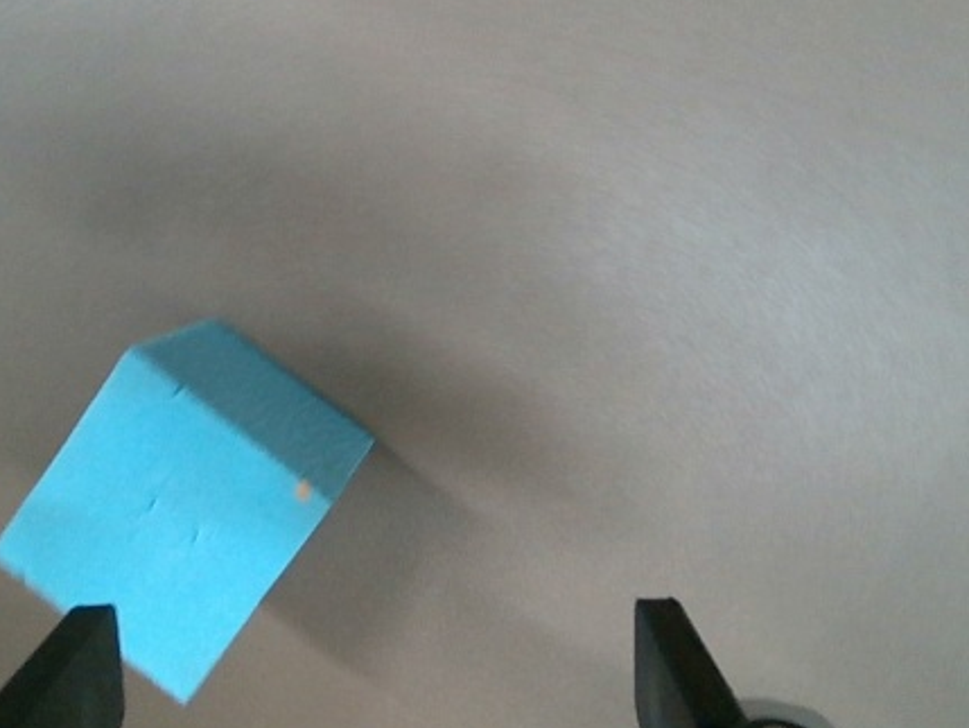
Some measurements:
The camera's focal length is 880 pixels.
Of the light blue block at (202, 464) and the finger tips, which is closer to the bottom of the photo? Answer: The finger tips
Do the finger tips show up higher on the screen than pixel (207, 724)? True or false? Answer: True
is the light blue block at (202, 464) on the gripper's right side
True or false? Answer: False
